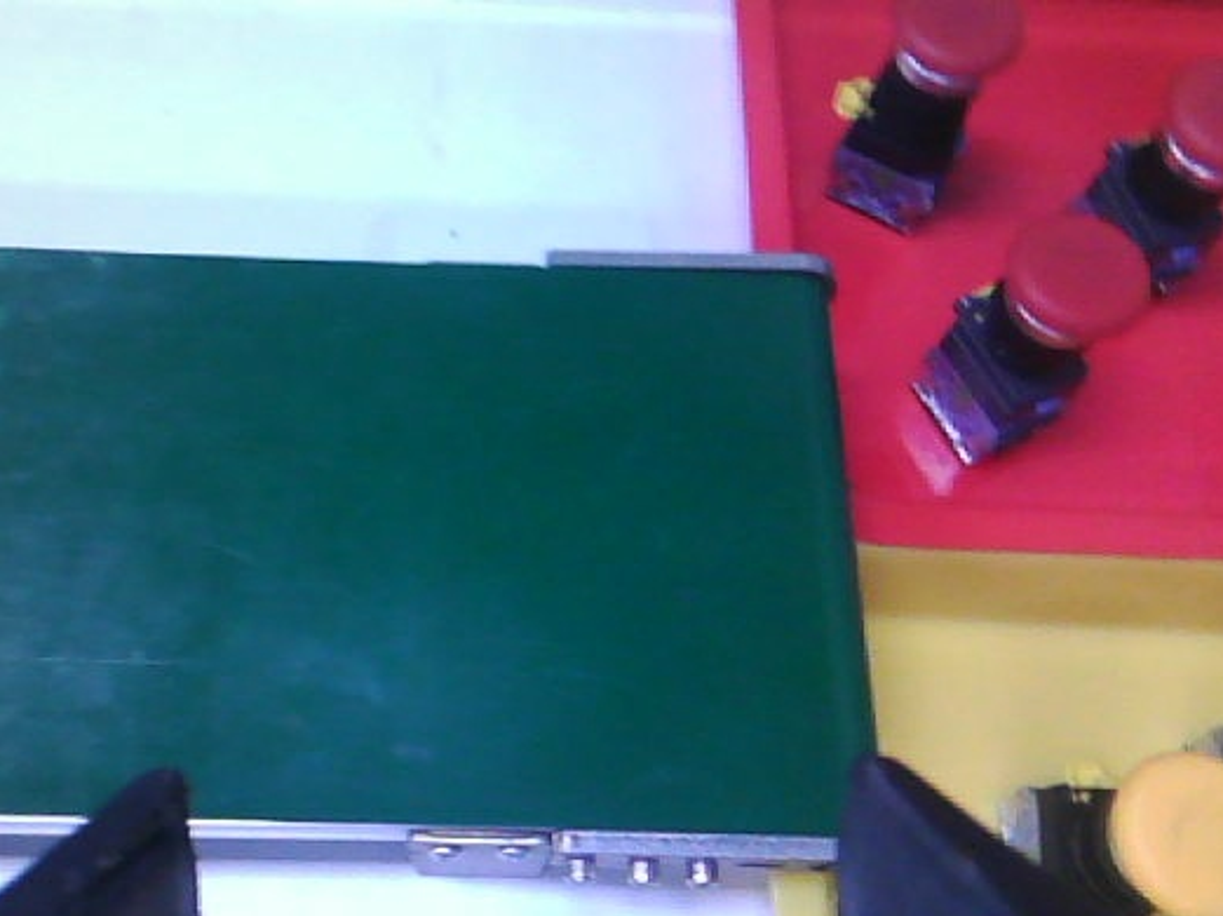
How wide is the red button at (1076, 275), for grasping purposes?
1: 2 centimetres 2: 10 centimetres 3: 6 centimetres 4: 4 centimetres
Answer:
4
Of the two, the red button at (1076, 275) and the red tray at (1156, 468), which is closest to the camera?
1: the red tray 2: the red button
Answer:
2
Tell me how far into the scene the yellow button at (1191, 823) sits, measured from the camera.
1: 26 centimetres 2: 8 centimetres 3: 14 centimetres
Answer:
1
